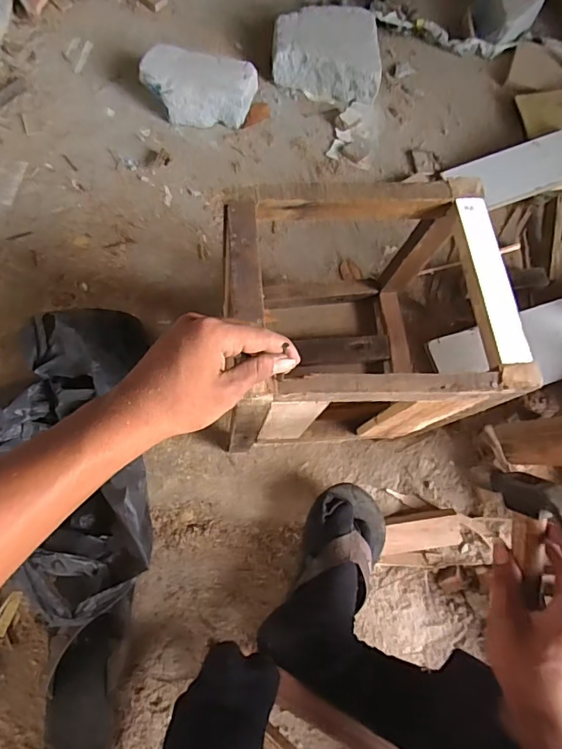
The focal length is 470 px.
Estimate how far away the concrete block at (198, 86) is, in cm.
88.4
